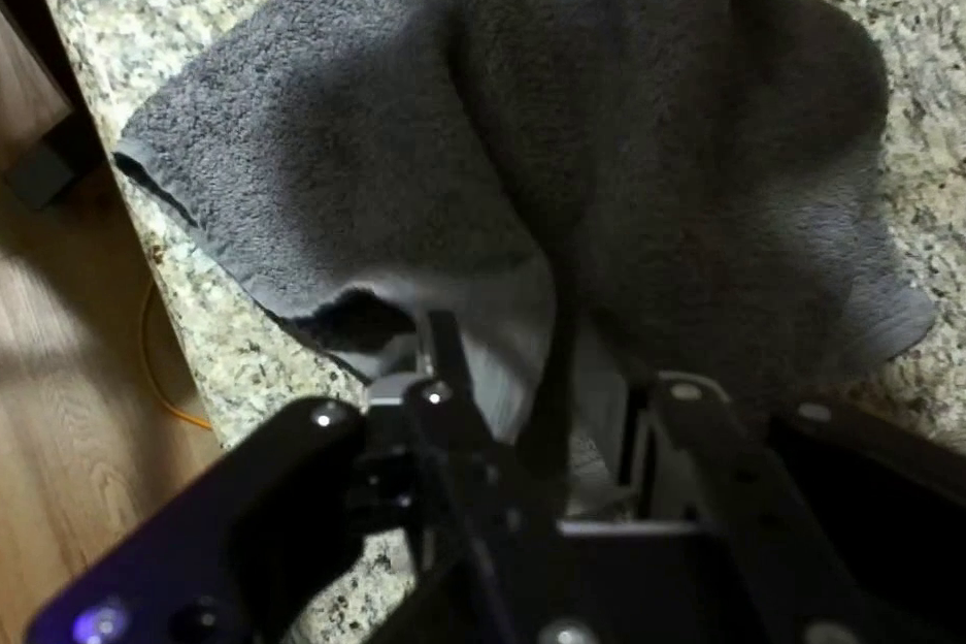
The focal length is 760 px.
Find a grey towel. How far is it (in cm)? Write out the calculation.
Pixel: (531, 128)
Edges: (184, 224), (885, 104)
Span in pixels = √((885 - 184)² + (224 - 104)²) = 711 px
Real span ≈ 35.4 cm
Distance = focal length × real span / span in pixels = 760 × 35.4 / 711 = 37.8 cm
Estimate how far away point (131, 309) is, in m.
1.205
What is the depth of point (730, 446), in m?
0.108
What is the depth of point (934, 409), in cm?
38.8
